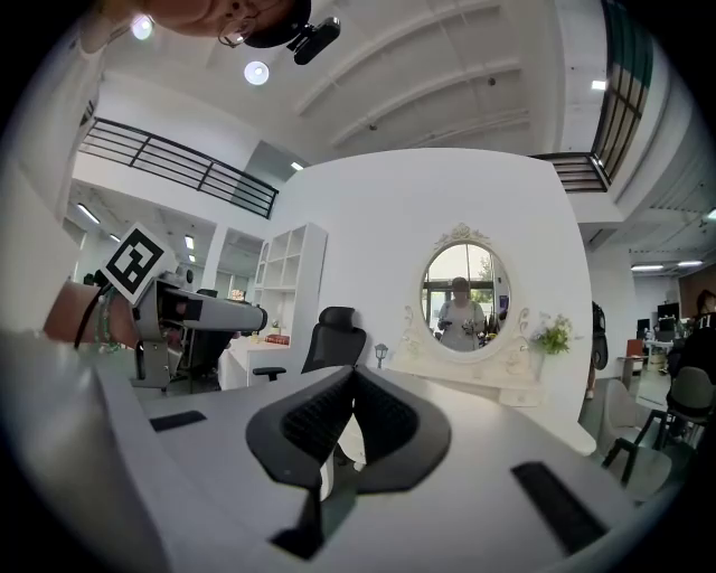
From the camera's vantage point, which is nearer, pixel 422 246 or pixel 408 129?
pixel 422 246

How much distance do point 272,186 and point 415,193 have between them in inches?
138.13

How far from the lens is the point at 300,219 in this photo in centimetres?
213.4

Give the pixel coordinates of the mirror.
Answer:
(464,297)

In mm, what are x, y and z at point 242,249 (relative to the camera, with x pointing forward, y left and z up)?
(3283, 2601, 767)

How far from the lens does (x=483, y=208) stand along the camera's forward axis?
30.82 inches

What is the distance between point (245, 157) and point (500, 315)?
493.0 cm

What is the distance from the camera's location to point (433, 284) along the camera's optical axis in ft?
2.97

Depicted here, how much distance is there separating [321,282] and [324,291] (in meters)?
0.11

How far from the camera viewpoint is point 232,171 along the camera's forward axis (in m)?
2.57

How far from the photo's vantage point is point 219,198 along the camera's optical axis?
2.31m

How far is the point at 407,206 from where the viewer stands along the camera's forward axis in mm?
1118

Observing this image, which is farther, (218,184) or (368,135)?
(368,135)

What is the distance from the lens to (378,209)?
1292mm

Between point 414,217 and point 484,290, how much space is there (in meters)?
0.64

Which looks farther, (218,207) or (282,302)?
(218,207)

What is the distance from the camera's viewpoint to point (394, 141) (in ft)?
12.88

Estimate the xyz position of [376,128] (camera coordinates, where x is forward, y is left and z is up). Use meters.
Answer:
(3.613, -0.465, 4.214)
